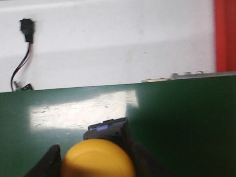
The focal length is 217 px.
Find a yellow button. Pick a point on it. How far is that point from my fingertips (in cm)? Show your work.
Where the fingertips would meet: pixel (98, 161), depth ≈ 11.7 cm
Yellow button: pixel (98, 175), depth ≈ 9.1 cm
Forward = object depth - fingertip depth = 9.1 - 11.7 = -2.6 cm
Right of the fingertips ≈ -0.1 cm
Down from the fingertips ≈ -0.1 cm
Straight-line distance = √(forward² + right² + down²) = √((-2.6)² + (-0.1)² + (-0.1)²) = 2.6 cm
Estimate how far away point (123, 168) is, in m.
0.091
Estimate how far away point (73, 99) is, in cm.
28.3
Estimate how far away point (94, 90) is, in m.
0.278
